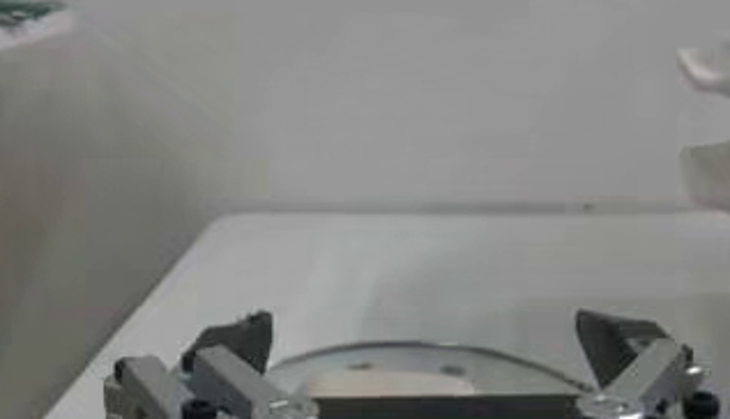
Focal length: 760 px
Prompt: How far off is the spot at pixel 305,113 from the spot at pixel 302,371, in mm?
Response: 313 millimetres.

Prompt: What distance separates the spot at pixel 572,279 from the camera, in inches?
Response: 23.4 inches.

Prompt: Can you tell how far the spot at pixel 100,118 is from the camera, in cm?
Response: 76.2 centimetres.

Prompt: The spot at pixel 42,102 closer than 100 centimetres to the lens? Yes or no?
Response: Yes.

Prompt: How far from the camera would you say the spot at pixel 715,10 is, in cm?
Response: 64.2 centimetres.

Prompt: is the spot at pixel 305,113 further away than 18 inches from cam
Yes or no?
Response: Yes.

